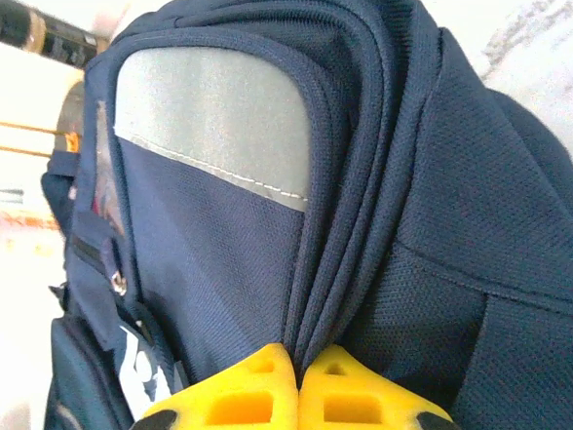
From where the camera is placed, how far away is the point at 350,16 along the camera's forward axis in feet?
0.27

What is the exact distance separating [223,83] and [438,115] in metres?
0.06

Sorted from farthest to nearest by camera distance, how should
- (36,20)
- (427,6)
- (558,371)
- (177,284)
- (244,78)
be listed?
(36,20) > (427,6) > (177,284) > (244,78) > (558,371)

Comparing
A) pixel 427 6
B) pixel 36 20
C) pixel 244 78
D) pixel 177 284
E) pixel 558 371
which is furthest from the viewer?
pixel 36 20

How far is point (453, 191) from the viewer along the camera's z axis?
2.86 inches

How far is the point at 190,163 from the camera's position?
0.12 meters

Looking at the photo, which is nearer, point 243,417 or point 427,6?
point 243,417

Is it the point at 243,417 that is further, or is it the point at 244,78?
the point at 244,78

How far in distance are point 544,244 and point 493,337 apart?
0.02 metres

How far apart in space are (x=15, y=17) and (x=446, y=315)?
46.9 centimetres

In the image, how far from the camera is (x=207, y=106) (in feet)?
0.35

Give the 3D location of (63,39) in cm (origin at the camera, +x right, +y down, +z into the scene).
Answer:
(-23.0, -18.1, 40.3)

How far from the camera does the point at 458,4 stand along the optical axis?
0.16m

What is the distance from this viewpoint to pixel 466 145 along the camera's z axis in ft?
0.24

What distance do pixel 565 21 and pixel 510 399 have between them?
137mm

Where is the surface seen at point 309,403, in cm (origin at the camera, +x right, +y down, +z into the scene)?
(0.4, 3.3, 6.6)

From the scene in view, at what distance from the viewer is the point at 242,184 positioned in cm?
9.9

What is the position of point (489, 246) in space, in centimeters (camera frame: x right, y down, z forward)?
(3.9, 0.6, 7.2)

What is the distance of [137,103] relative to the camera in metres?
0.14

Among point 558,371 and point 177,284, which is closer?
point 558,371

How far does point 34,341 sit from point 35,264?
0.20m

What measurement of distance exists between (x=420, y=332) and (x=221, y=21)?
9.5 cm

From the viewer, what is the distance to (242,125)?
0.10m
